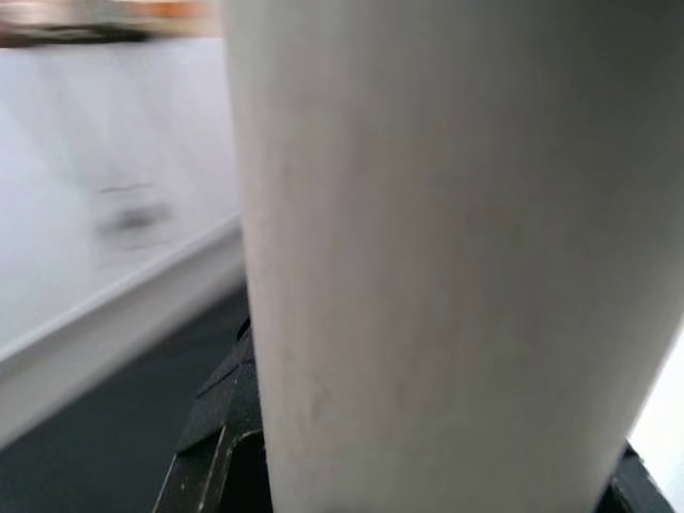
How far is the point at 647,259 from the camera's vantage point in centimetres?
4.7

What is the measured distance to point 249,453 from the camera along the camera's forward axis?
0.061m

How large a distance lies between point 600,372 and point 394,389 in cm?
2.4

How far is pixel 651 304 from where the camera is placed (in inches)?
1.94

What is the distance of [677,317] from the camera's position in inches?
2.08

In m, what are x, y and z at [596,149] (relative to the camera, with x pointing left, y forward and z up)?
(-0.026, 0.043, 0.011)

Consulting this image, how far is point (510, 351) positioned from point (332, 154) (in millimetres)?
30

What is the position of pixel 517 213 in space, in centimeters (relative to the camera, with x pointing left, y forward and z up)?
(-1.8, 4.4, 0.4)

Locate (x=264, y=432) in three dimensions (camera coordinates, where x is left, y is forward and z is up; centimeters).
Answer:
(1.1, 6.2, -2.6)

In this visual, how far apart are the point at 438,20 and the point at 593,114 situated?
0.059ft

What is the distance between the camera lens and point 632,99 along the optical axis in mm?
43

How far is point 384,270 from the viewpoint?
0.048 meters

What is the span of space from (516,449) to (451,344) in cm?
1.8

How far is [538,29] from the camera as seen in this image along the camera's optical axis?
0.041 meters

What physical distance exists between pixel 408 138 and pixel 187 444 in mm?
53

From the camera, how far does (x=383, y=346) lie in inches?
2.03

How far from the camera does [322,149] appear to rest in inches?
1.83

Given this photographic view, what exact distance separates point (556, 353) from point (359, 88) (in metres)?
0.036
